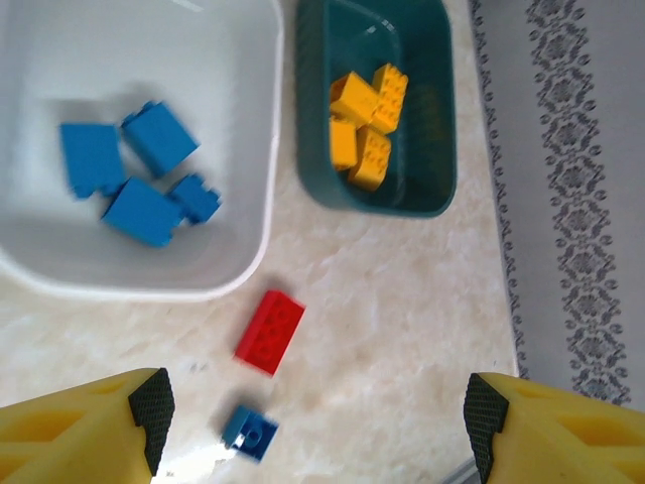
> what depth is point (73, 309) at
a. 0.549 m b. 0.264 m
b.
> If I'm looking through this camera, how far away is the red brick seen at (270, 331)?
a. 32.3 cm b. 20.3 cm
a.
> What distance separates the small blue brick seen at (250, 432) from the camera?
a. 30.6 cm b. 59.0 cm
a.
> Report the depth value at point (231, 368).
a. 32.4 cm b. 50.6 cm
a.
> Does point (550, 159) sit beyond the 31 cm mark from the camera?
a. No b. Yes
b.
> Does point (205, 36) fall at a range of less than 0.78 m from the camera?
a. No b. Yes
b.
